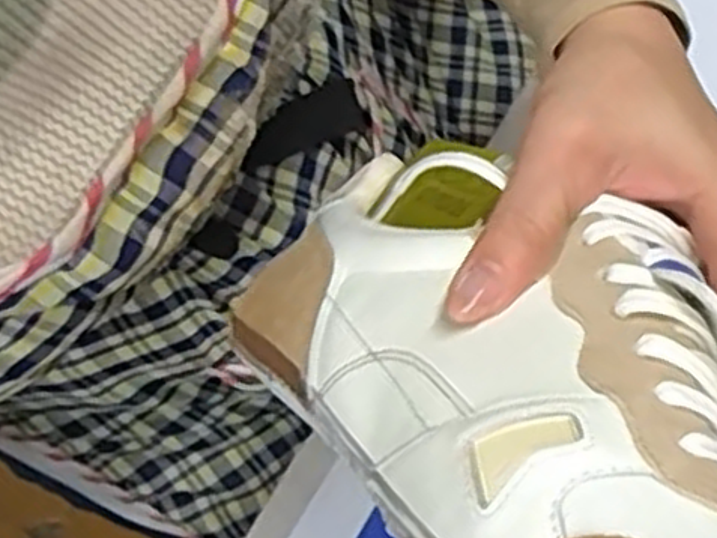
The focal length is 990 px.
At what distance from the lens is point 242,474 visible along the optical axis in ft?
1.802

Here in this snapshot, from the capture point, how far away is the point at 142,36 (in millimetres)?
265

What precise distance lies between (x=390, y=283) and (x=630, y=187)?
75mm

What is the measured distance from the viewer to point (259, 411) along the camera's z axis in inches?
21.57

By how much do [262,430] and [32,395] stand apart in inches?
4.96

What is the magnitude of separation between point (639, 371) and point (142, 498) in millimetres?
385

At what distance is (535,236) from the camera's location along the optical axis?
0.252m

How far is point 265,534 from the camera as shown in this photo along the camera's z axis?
1.614 feet

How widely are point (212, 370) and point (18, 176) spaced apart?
240mm

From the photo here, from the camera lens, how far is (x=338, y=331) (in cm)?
29.1

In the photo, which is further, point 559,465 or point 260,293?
point 260,293

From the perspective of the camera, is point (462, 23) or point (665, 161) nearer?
point (665, 161)

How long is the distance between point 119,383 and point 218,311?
5.5cm

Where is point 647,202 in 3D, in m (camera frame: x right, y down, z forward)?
(0.080, -0.018, 0.266)

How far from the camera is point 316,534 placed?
1.593 ft

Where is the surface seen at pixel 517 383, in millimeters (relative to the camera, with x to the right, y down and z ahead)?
(37, 26, 227)

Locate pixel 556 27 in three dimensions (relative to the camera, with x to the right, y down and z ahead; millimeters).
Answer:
(64, -78, 311)

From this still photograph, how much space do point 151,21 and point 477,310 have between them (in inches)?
4.46

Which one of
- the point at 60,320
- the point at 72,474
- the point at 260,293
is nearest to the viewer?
the point at 60,320

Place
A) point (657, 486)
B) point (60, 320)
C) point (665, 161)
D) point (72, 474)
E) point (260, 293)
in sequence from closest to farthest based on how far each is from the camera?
point (657, 486)
point (665, 161)
point (60, 320)
point (260, 293)
point (72, 474)

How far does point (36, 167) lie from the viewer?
26.7 cm

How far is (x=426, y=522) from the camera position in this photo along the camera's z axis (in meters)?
0.220

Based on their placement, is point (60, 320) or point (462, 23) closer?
point (60, 320)
